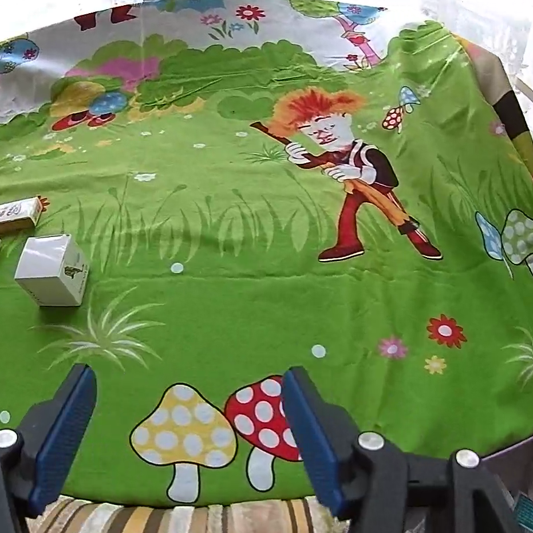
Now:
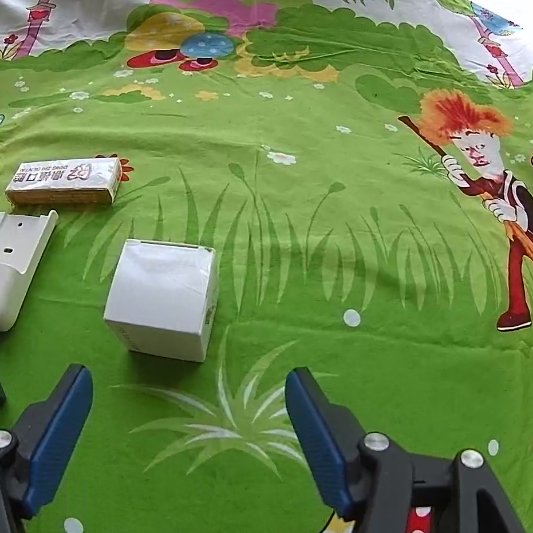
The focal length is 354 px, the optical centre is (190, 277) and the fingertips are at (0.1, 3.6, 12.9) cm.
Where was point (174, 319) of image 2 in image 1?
[46, 273]
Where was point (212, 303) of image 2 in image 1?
[74, 266]
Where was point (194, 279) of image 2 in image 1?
[57, 252]
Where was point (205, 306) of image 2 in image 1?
[61, 264]
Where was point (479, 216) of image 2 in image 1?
[314, 182]
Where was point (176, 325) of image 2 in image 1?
[46, 275]
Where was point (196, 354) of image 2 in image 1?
[71, 299]
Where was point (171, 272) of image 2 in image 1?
[46, 250]
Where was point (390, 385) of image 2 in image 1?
[205, 307]
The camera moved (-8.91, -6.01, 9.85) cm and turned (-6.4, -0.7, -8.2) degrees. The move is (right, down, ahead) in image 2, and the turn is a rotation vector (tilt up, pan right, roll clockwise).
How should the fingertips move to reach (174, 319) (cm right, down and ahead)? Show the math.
In image 1: (46, 273)
Lens distortion: too large to triangulate
Depth by eye ≈ 13.5 cm
Right of the camera = (x - centre x) × depth / focal length = (174 - 190) × 13.5 / 354 = -0.6 cm
Down from the camera = (y - centre y) × depth / focal length = (319 - 277) × 13.5 / 354 = 1.6 cm
From the fingertips = (right, down, depth) - fingertips = (-0.6, 1.6, 13.5) - (0.1, 3.6, 12.9) = (-0.7, -2.0, 0.6) cm
Would closing now pinch that exact spot? maybe
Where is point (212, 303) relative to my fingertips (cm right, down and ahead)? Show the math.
In image 1: (74, 266)
Lens distortion: small
With the camera's turn undone = (74, 266) rotated by (6.4, 0.7, 8.2) degrees = (83, 210)
Disparity in x = 83 - 212 = -129 px
Pixels from centre = 83 - 190 = -107 px
Depth = (focal length × move right - pixels from centre × move ahead) / disparity = (354 × (-8.91) - (-107) × 9.85) / (-129) = (-3154.14 - (-1053.95)) / (-129) = -2100.19 / (-129) = 16.3 cm
Right of the camera = (x - centre x) × depth / focal length = (212 - 190) × 16.3 / 354 = 1.0 cm
Down from the camera = (y - centre y) × depth / focal length = (303 - 277) × 16.3 / 354 = 1.2 cm
From the fingertips = (right, down, depth) - fingertips = (1.0, 1.2, 16.3) - (0.1, 3.6, 12.9) = (0.9, -2.4, 3.4) cm
Would closing now pinch that exact spot? no
